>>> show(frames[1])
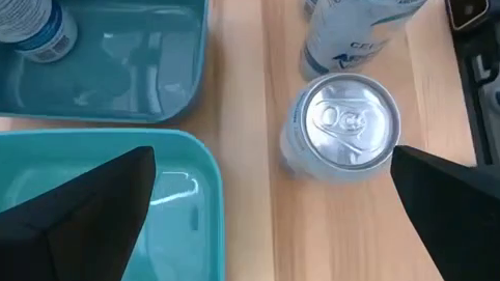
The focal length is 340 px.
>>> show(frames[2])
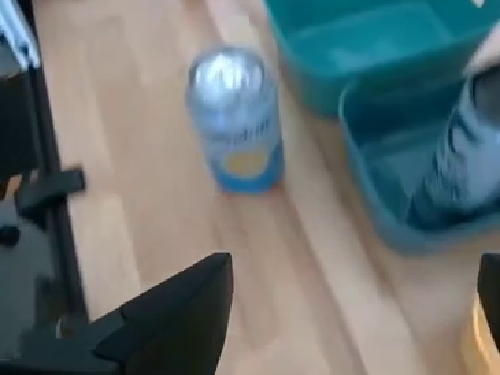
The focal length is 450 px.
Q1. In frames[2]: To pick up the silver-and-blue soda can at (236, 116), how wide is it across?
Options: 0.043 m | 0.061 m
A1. 0.061 m

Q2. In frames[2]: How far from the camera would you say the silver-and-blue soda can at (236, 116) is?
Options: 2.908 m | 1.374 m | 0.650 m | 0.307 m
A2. 0.307 m

